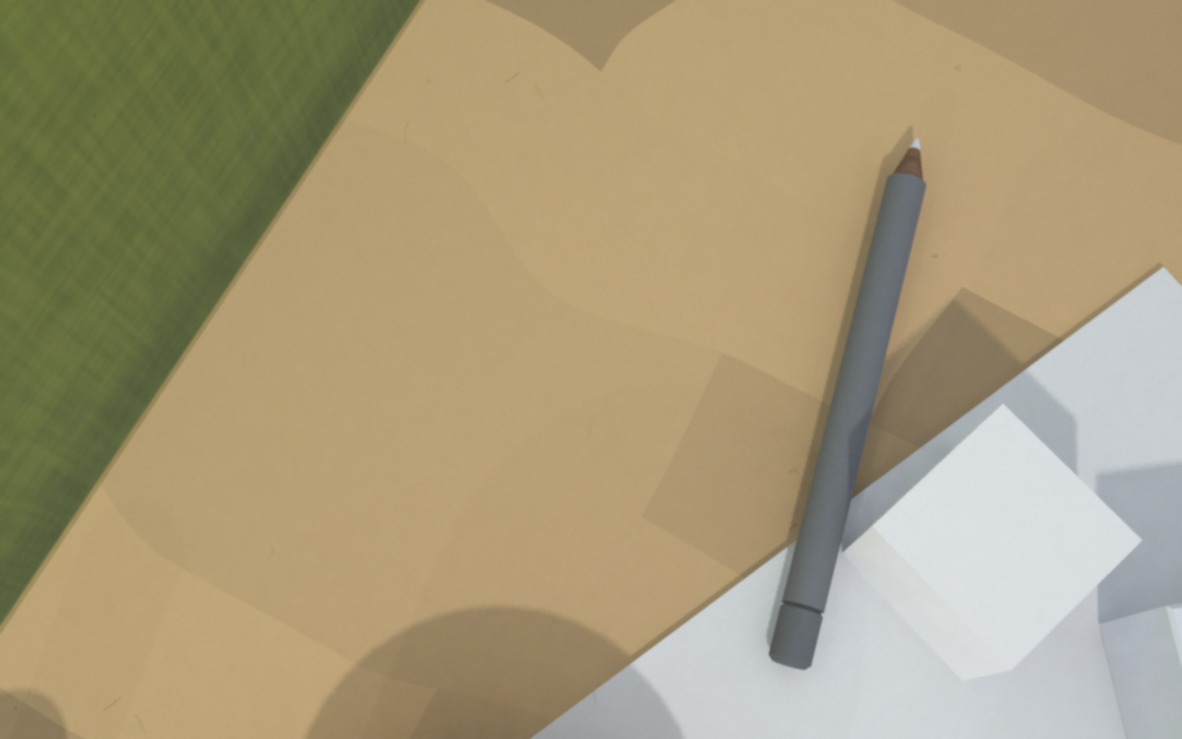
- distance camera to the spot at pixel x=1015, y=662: 0.247m
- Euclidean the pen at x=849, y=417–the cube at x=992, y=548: 0.047m
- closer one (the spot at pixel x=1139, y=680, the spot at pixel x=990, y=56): the spot at pixel x=1139, y=680
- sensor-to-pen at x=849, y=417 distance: 0.288m
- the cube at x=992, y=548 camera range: 0.253m
